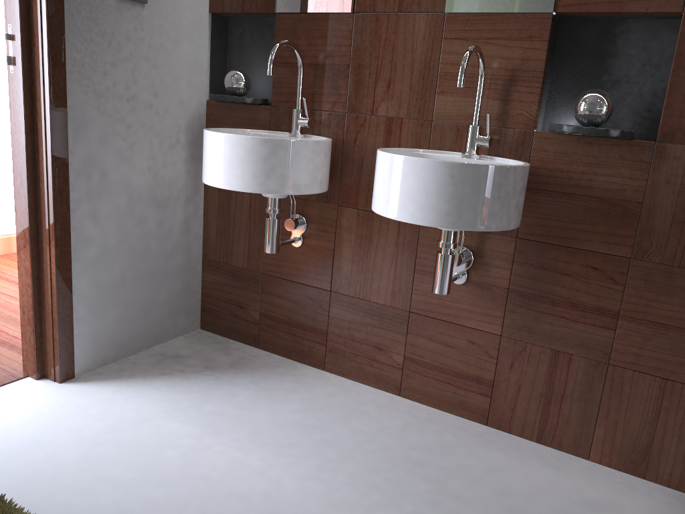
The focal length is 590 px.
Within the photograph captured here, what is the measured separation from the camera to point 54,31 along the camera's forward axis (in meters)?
1.73

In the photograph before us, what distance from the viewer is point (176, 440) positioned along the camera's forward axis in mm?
1719

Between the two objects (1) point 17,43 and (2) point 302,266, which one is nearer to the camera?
(1) point 17,43

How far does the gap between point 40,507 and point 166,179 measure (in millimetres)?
1202

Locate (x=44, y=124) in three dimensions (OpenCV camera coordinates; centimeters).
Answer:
(-89, -40, 178)

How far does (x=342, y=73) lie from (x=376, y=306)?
2.63ft

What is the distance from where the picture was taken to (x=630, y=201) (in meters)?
1.62

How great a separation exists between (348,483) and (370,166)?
1000 mm

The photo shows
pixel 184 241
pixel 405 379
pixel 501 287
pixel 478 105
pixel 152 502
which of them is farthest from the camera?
pixel 184 241

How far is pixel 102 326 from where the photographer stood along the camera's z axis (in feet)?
6.86

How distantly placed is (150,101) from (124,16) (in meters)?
0.28

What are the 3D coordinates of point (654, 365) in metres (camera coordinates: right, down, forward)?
(0.87, 0.30, 1.66)

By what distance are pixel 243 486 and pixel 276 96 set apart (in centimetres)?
132

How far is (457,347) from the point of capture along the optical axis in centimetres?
195

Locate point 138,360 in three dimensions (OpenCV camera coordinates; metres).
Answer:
(-0.76, 0.38, 2.20)

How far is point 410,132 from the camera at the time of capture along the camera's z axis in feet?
6.25

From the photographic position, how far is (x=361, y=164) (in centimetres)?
201

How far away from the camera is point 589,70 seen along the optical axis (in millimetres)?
1718

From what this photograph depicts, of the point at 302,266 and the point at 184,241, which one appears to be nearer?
the point at 302,266

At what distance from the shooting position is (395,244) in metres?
2.00

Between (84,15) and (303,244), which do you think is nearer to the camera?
(84,15)

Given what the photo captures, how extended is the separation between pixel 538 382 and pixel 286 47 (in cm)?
140

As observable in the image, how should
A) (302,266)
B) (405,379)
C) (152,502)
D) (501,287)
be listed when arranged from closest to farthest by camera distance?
1. (152,502)
2. (501,287)
3. (405,379)
4. (302,266)
